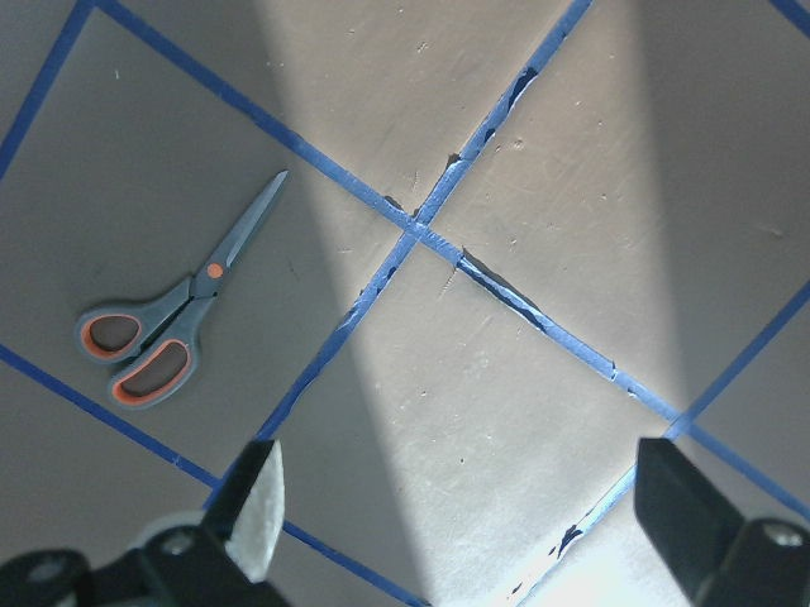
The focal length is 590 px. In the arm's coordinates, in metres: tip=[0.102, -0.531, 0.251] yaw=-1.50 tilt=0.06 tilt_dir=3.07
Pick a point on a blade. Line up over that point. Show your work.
Blade: pixel (223, 258)
Going straight down, the gripper lands at: (443, 266)
Offset right in the image ~ -0.143 m
Offset up in the image ~ 0.009 m
Image right, in the arm's axes = (cos(yaw), sin(yaw)) = (cos(-1.50), sin(-1.50)) = (0.071, -0.997)
Image up, in the arm's axes = (-sin(yaw), cos(yaw)) = (0.997, 0.071)
Move = offset right * image right + offset up * image up = -0.143 * (0.071, -0.997) + 0.009 * (0.997, 0.071) = (-0.001, 0.143) m
New position = tip + move = (0.102, -0.531) + (-0.001, 0.143) = (0.101, -0.388) m
Distance to move = sqrt((-0.001)**2 + 0.143**2) = 0.143 m
Lined up before moving (within 0.02 m)? 0.143 >= 0.02, so no
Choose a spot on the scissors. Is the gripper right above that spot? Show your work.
Scissors: pixel (156, 331)
Going straight down, the gripper lands at: (443, 266)
Offset right in the image ~ -0.192 m
Offset up in the image ~ -0.039 m
Image right, in the arm's axes = (cos(yaw), sin(yaw)) = (cos(-1.50), sin(-1.50)) = (0.071, -0.997)
Image up, in the arm's axes = (-sin(yaw), cos(yaw)) = (0.997, 0.071)
Move = offset right * image right + offset up * image up = -0.192 * (0.071, -0.997) + (-0.039) * (0.997, 0.071) = (-0.053, 0.189) m
New position = tip + move = (0.102, -0.531) + (-0.053, 0.189) = (0.049, -0.342) m
Distance to move = sqrt((-0.053)**2 + 0.189**2) = 0.196 m
Lined up (within 0.02 m)? 0.196 >= 0.02, so no
